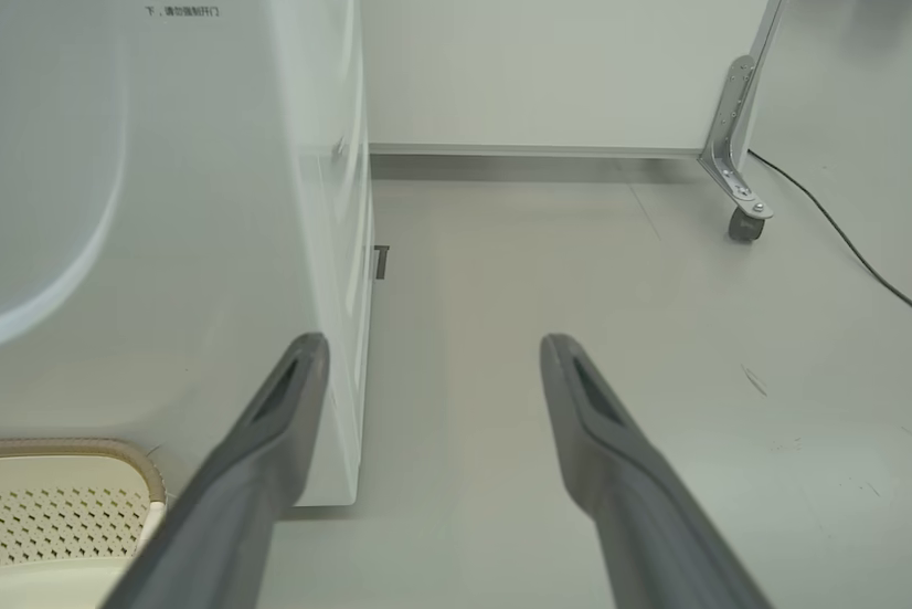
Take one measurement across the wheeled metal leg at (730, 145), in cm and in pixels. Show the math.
Actual span ~ 23.9 cm
Edge pixels: (724, 84), (741, 242)
Span in pixels = sqrt((741 - 724)**2 + (242 - 84)**2) = 159 px
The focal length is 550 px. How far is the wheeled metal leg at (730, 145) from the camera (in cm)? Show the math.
Distance = focal length * actual span / span in pixels = 550 * 23.9 / 159 = 82.7 cm
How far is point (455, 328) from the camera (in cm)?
63.6
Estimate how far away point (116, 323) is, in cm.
29.7
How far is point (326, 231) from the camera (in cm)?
29.9
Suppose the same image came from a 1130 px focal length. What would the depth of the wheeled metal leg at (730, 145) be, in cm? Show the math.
Distance = focal length * actual span / span in pixels = 1130 * 23.9 / 159 = 169.9 cm
